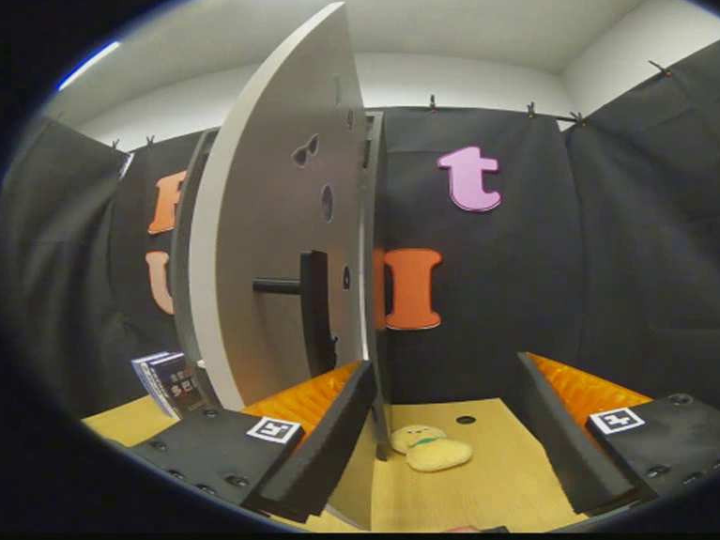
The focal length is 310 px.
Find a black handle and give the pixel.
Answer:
[307,303]

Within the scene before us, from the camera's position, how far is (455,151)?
3.157 feet

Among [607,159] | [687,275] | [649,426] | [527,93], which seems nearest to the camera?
[649,426]

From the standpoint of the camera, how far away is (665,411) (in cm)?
5.2

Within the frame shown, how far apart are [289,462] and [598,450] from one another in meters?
0.093

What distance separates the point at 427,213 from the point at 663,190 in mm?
789

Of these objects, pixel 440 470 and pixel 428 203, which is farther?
pixel 428 203

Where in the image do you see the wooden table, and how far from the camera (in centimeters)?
(487, 481), 47.0 centimeters

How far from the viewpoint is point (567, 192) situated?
0.887 meters

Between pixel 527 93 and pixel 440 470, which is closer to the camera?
pixel 440 470

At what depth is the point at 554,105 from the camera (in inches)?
53.98

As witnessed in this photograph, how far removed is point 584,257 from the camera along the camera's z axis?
865mm

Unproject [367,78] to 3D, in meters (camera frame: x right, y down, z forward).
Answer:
(-0.039, -1.305, 1.521)

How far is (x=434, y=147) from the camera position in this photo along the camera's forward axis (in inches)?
38.43

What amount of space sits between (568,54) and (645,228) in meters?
1.707

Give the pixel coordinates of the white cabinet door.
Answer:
(273, 217)

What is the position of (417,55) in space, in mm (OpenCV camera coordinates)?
(256, -1579, 1506)

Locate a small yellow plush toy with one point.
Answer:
[433, 452]

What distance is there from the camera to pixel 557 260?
879 mm

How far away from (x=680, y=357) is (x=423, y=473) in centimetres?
78.7

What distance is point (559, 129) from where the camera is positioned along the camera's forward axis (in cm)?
94.0
